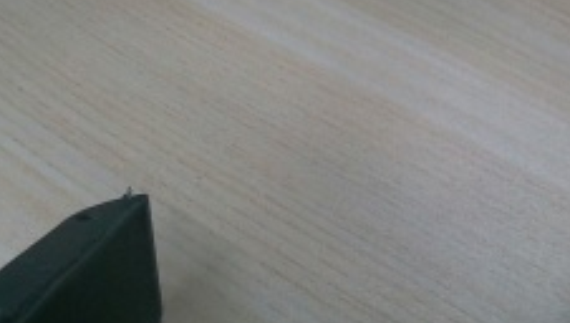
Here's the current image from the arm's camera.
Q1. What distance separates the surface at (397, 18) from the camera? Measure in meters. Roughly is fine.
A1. Looking through the camera, the surface at (397, 18) is about 0.13 m away.

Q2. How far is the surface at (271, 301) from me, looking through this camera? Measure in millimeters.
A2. The camera sees the surface at (271, 301) at a depth of 102 mm.

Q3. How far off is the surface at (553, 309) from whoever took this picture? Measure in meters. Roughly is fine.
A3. The depth of the surface at (553, 309) is 0.09 m.

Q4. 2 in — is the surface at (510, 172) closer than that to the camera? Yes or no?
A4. no

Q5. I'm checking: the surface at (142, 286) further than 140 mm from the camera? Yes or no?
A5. no

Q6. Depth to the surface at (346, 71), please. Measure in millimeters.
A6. The surface at (346, 71) lies at roughly 126 mm from the camera.

